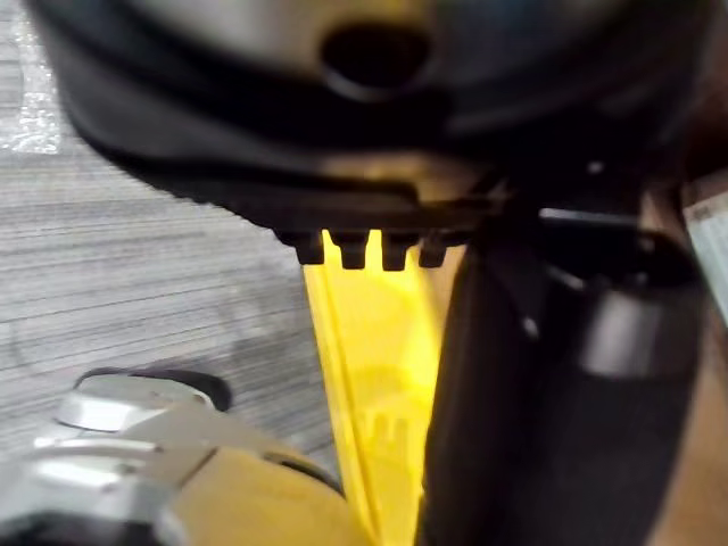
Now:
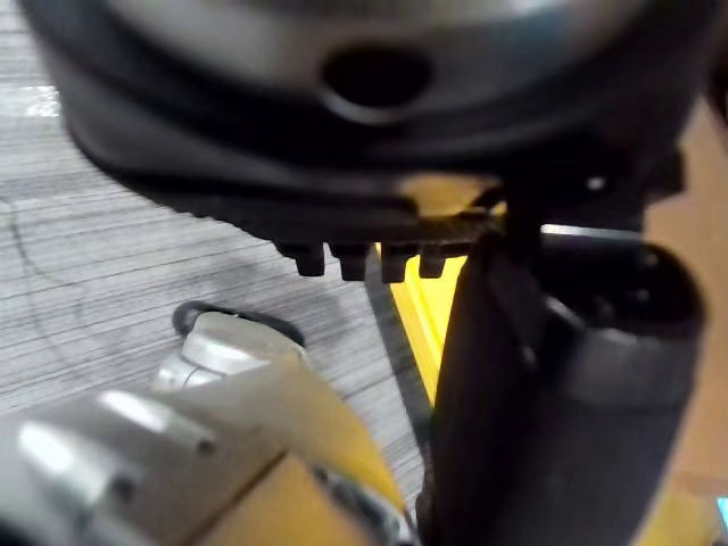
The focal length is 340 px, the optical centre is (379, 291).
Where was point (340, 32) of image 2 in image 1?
moved
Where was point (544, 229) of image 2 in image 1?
moved
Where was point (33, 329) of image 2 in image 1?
out of view
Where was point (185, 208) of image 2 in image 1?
on the gripper
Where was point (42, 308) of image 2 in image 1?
out of view
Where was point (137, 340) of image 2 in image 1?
[47, 388]
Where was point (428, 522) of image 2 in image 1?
on the gripper
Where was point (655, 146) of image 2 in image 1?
on the gripper
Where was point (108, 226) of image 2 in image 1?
[37, 265]
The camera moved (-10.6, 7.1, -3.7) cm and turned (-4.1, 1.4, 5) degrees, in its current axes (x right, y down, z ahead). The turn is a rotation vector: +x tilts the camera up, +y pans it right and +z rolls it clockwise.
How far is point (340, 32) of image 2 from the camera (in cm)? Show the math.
In image 1: it moved, so can't triangulate
Depth ≈ 3.9 cm
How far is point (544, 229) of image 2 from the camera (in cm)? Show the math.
In image 1: it moved, so can't triangulate
Depth ≈ 4.9 cm
